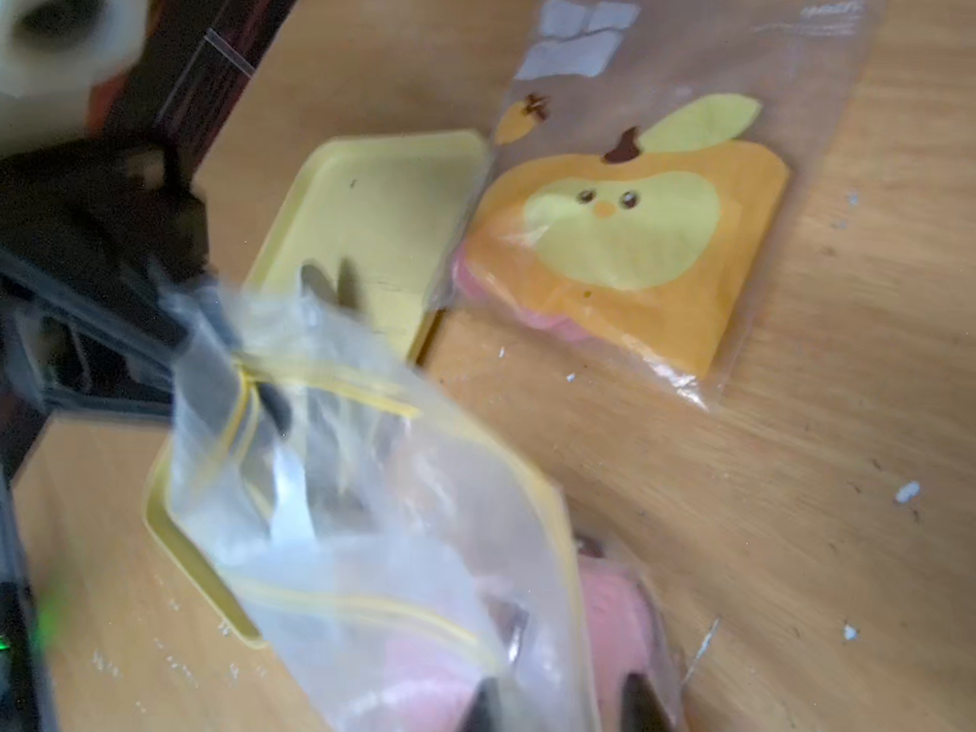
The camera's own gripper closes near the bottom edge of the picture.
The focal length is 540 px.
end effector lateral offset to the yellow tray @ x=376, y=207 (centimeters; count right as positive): -13
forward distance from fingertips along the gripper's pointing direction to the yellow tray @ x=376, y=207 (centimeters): 34
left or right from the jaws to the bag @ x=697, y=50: right
